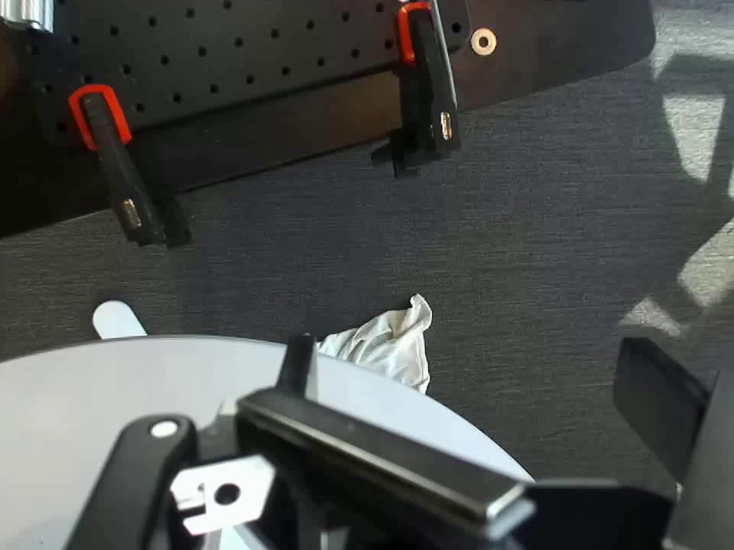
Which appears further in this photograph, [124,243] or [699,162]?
[699,162]

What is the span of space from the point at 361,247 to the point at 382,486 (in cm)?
121.2

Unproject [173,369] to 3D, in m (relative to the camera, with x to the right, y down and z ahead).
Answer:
(-0.176, 0.086, 0.510)

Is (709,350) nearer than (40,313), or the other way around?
(40,313)

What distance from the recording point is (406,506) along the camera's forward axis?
8.4cm

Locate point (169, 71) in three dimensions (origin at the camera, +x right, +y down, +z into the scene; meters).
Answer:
(-0.138, -0.143, 0.392)

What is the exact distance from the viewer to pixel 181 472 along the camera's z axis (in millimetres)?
104

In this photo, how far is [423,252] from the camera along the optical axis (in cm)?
131.9

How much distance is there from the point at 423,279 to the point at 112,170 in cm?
99.3

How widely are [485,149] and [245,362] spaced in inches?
37.72

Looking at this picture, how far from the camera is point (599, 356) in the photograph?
142.4 centimetres

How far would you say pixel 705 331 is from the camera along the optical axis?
1.46 m

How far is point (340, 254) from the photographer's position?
129.0 centimetres

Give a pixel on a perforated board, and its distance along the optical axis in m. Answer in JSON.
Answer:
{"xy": [200, 72], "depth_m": 0.395}

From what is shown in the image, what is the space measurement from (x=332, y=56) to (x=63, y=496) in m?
0.45

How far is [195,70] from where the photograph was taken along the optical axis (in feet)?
1.29

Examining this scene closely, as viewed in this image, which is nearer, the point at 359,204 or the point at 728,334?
the point at 359,204

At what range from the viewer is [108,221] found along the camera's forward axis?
3.992 ft
